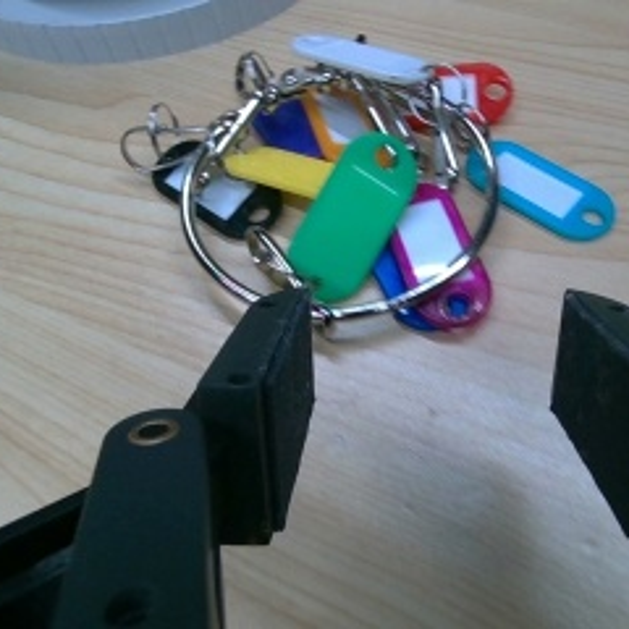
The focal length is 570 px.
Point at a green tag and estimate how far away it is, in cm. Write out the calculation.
Position in the image: (352, 216)
Edges: (315, 194), (388, 236)
Span in the image = √((388 - 315)² + (236 - 194)²) = 84 px
Physical span ≈ 2.2 cm
Depth = focal length × physical span / span in the image = 570 × 2.2 / 84 = 14.9 cm
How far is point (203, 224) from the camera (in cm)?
16.8
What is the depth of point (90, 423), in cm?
13.7
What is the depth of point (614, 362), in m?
0.083
